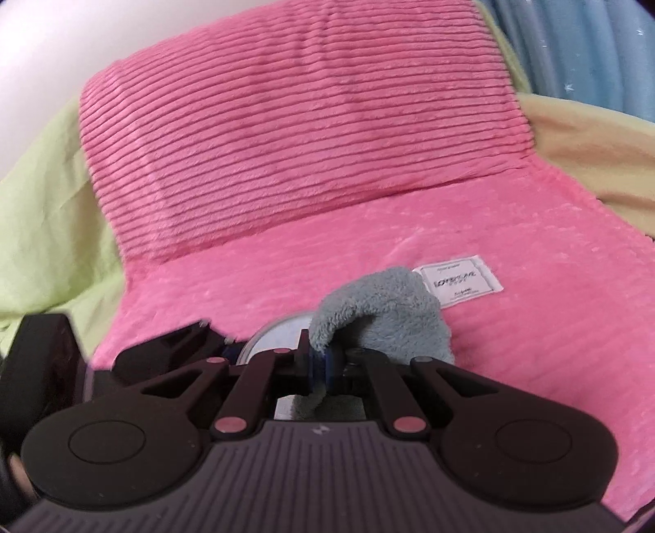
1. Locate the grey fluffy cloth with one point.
<385, 320>
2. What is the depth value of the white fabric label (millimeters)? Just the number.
282
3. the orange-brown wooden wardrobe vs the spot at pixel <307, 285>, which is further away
no orange-brown wooden wardrobe visible
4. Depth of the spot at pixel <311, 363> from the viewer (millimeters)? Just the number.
101
